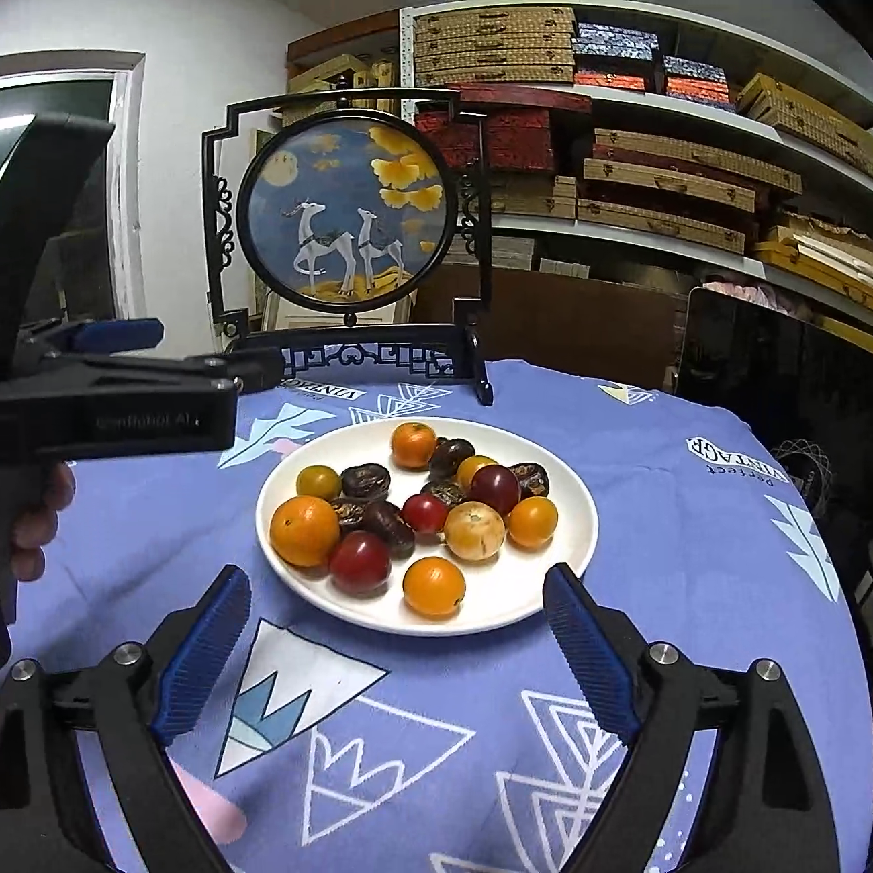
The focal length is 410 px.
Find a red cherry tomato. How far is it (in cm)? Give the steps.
Position in the image: (423, 510)
Edges: (418, 532), (430, 493)
Apparent size = √((430 − 418)² + (532 − 493)²) = 41 px
Physical size ≈ 2.9 cm
Distance = focal length × physical size / apparent size = 410 × 2.9 / 41 = 29.0 cm
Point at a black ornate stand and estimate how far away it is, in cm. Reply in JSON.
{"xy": [427, 350], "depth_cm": 59.5}
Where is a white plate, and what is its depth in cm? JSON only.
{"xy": [505, 586], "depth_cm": 25.9}
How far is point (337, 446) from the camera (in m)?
0.387
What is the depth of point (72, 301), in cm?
106.1
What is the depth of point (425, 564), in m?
0.235
